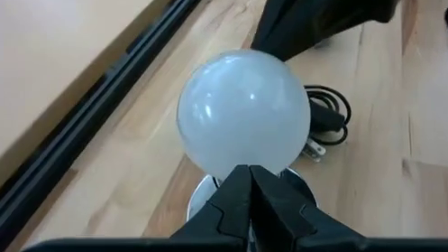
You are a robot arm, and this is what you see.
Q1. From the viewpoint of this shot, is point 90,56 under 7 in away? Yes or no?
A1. no

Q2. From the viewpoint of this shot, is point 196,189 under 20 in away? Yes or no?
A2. yes

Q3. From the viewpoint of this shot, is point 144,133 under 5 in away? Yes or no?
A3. no

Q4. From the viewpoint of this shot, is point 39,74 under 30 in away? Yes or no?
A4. yes

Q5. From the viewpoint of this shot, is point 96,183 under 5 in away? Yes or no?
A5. no

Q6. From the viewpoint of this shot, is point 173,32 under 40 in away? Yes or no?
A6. yes

